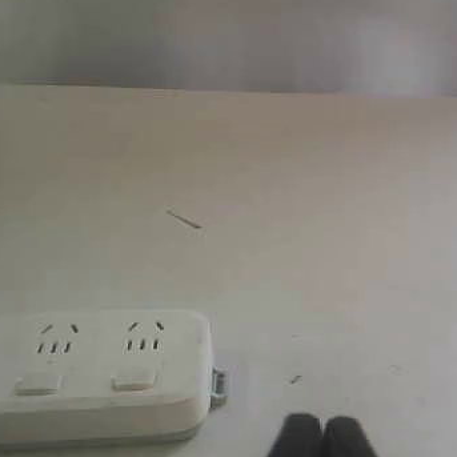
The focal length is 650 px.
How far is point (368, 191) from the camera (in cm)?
51.1
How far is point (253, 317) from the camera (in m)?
0.384
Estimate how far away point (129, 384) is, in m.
0.286
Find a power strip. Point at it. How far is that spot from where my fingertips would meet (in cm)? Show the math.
Where the fingertips would meet: at (318, 456), depth ~ 12.0 cm
Power strip: at (120, 375), depth ~ 29.0 cm
Ahead = object depth - fingertip depth = 29.0 - 12.0 = 17.0 cm
Right of the fingertips ~ -8.8 cm
Down from the fingertips ~ 0.9 cm
Straight-line distance = sqrt(ahead**2 + right**2 + down**2) = sqrt(17.0**2 + (-8.8)**2 + 0.9**2) = 19.2 cm
